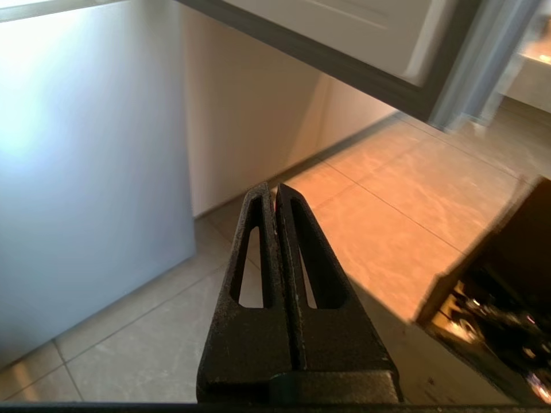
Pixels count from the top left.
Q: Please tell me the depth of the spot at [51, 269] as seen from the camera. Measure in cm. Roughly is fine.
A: 79 cm
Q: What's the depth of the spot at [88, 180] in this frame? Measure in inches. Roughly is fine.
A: 29 in
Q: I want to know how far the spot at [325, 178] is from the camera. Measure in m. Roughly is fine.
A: 1.52 m
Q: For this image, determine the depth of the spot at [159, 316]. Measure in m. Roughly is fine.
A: 1.03 m
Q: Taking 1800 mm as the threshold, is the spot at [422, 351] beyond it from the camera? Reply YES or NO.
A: NO
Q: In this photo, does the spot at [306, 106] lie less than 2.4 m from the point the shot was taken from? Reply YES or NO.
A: YES
